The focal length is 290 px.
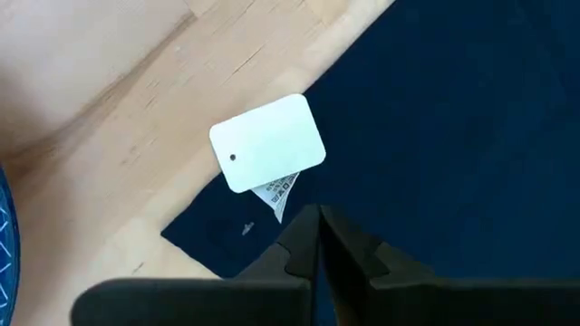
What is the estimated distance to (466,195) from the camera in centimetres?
18.6

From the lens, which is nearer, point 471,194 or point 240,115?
point 240,115

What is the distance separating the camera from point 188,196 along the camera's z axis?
0.143m

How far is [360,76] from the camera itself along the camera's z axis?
157mm

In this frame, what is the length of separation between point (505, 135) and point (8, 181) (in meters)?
0.267

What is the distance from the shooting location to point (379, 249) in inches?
2.71

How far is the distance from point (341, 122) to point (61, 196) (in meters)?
0.137

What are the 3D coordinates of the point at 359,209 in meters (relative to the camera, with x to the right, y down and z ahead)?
(0.038, 0.025, 0.168)

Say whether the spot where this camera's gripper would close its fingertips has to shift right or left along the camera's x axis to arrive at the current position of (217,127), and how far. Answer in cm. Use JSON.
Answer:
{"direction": "left", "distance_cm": 4.6}

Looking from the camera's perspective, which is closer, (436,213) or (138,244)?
(138,244)

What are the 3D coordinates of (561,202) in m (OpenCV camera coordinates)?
(0.194, 0.026, 0.209)

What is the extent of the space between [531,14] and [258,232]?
21.1 cm

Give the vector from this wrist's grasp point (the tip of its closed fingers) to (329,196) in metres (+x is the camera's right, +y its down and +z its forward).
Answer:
(0.010, -0.002, 0.052)

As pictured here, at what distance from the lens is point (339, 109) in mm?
156

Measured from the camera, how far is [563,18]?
0.186 meters

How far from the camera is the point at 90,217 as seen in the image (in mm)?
133

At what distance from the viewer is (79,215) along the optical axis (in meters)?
0.132

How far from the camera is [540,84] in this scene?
18.9 centimetres

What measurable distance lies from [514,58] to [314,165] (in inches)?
5.85

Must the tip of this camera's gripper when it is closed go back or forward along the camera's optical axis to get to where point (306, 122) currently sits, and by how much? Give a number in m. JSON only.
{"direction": "forward", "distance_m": 0.032}

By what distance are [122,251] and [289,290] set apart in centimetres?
13.5

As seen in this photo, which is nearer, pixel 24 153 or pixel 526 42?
pixel 24 153

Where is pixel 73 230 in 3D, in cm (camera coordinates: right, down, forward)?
(-9.9, 2.9, 13.2)

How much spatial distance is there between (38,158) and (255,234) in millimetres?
102

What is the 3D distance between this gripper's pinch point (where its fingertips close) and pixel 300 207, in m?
0.049
